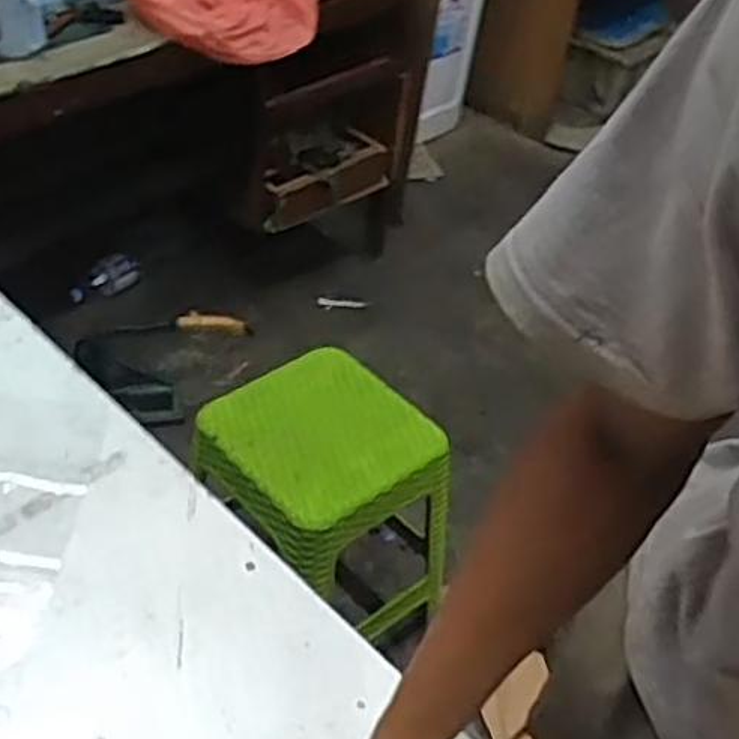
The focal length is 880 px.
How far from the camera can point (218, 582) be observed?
843mm

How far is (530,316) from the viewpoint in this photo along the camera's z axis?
0.425 meters

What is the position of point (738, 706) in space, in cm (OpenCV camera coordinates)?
(22.7, 21.1, 56.3)

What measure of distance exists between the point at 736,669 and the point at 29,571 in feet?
2.024

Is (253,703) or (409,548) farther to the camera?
(409,548)

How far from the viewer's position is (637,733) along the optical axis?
690 millimetres

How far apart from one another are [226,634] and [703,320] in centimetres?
57.1

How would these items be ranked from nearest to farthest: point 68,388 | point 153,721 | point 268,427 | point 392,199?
point 153,721, point 68,388, point 268,427, point 392,199

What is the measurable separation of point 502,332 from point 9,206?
3.631 feet

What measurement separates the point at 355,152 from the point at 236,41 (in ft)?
1.851

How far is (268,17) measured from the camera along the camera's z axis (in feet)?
5.303

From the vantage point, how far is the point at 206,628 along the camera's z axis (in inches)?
31.61

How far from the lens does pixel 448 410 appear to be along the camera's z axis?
191.0 centimetres

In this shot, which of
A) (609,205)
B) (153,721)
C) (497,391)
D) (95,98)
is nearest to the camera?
(609,205)

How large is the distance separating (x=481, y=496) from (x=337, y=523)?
0.688 metres

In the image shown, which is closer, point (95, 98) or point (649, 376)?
point (649, 376)

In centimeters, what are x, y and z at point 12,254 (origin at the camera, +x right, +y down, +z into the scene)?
(-81.1, -25.9, 195.4)

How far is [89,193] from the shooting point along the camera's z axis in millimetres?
1921

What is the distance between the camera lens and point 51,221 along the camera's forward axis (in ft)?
6.380

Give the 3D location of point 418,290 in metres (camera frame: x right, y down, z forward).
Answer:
(0.117, -0.197, 2.294)

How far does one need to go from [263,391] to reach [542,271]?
3.202 feet

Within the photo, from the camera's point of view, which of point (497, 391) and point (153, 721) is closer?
point (153, 721)

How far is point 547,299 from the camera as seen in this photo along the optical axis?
0.417m
